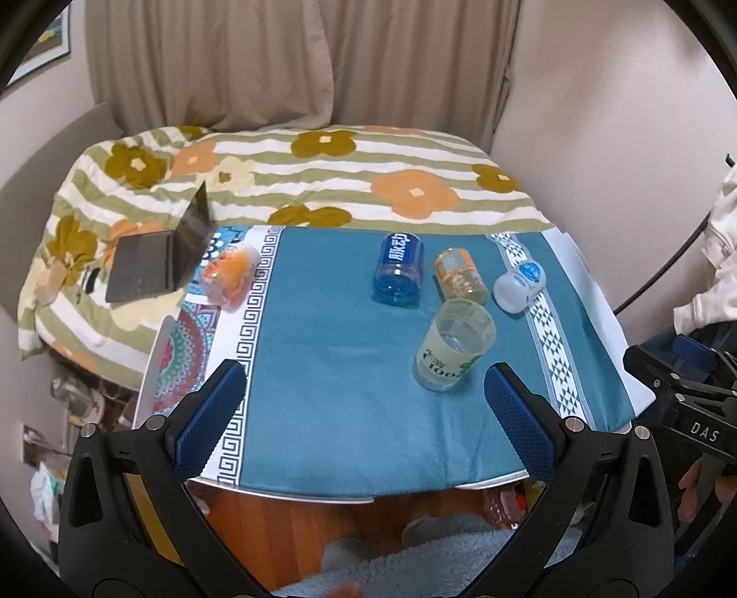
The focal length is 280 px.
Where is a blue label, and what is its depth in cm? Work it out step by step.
Pixel: (400, 245)
Edges: (382, 247), (417, 249)
Apparent size = sqrt((417 - 382)**2 + (249 - 247)**2) = 35 px
Actual size ~ 4.7 cm
Distance = focal length * actual size / apparent size = 280 * 4.7 / 35 = 37.6 cm
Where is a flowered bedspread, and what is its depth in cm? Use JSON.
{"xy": [349, 177], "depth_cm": 90.6}
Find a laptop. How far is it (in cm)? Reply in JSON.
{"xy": [149, 262], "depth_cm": 62.0}
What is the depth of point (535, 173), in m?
1.037
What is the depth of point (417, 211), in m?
0.824
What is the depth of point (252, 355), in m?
0.323
